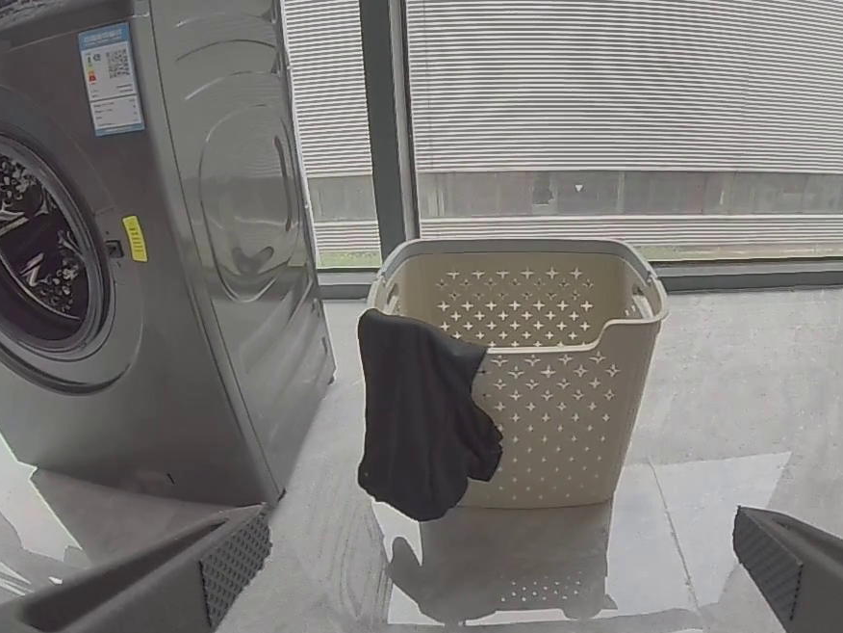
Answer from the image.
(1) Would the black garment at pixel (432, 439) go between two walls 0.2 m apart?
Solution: yep
